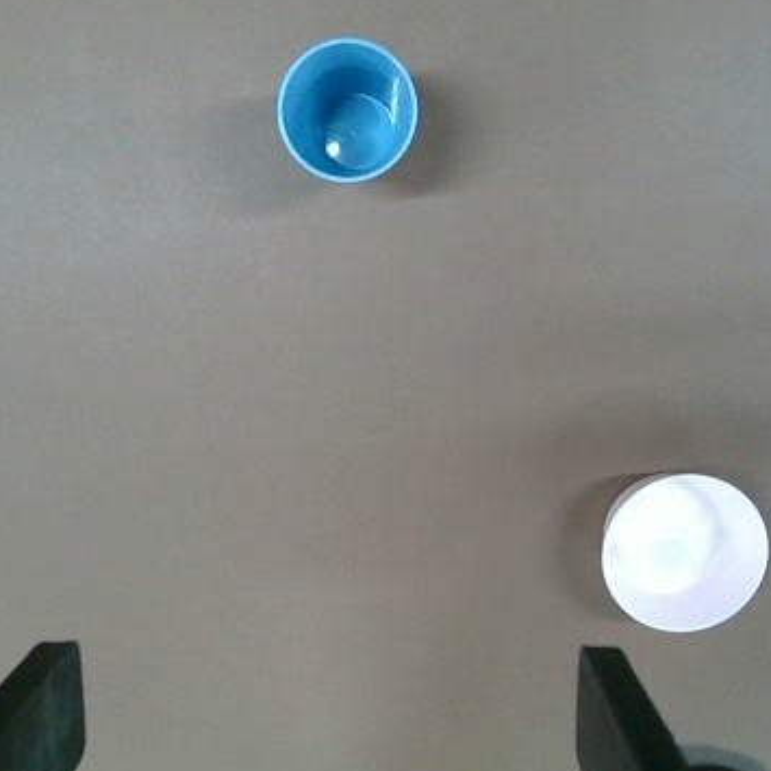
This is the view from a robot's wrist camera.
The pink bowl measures 13 centimetres across.
